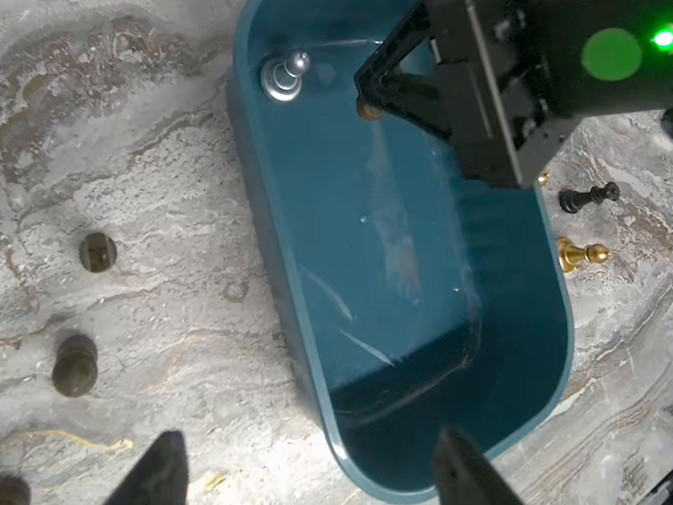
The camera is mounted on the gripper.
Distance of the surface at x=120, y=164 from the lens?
9.0 in

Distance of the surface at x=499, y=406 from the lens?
10.8 in

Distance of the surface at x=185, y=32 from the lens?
9.6 in

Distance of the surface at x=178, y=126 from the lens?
9.5 in

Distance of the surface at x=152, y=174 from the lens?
9.3 in

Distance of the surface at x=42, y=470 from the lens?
8.4 in

